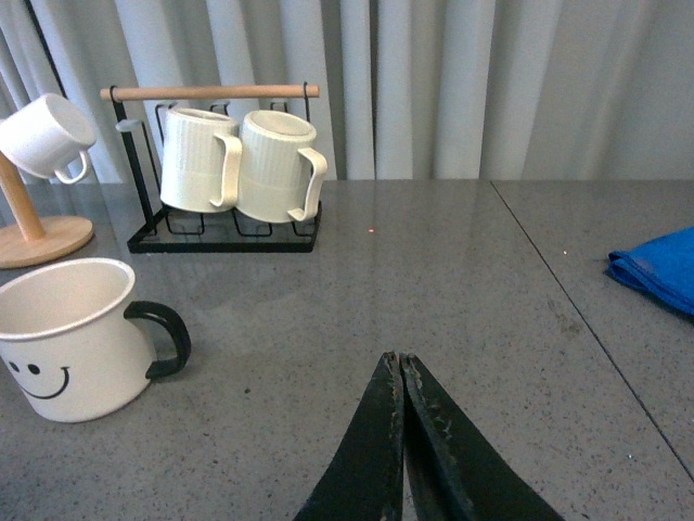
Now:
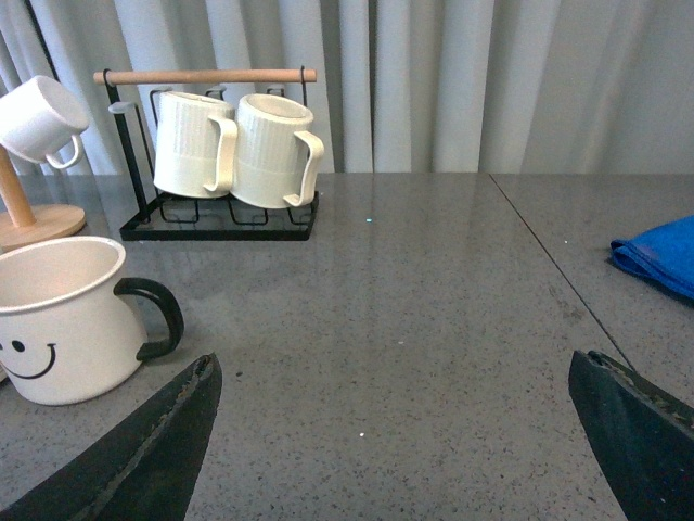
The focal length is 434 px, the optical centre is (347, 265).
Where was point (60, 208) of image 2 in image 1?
[68, 220]
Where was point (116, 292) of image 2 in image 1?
[126, 316]
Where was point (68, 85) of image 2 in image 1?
[74, 95]
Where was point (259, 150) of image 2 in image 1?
[263, 166]
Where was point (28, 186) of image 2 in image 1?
[36, 196]
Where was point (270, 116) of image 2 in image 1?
[274, 134]
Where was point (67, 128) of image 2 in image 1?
[75, 144]
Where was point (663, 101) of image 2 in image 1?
[663, 107]
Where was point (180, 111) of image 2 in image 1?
[186, 129]
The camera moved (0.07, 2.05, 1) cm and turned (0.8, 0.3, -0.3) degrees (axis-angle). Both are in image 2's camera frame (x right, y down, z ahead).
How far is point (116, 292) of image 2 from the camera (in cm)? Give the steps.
Same point in image 1: (126, 316)
Lens distortion: small
Without the rotation = (126, 316) rotated by (-0.8, -0.3, 0.3) degrees = (122, 321)
Shift in y = 321 − 292 = 29 px
Pixels from centre = 321 − 265 = 56 px
Depth = (focal length × move down − pixels from centre × move ahead) / shift = (434 × 2.05 − 56 × 1) / 29 = (889.7 − 56) / 29 = 833.7 / 29 = 28.7 cm
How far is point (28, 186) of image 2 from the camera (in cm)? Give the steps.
Same point in image 1: (36, 196)
Lens distortion: small
Without the rotation = (36, 196) rotated by (-0.8, -0.3, 0.3) degrees = (34, 200)
Shift in y = 200 − 186 = 14 px
Pixels from centre = 200 − 265 = -65 px
Depth = (focal length × move down − pixels from centre × move ahead) / shift = (434 × 2.05 − (-65) × 1) / 14 = (889.7 − (-65)) / 14 = 954.7 / 14 = 68.2 cm
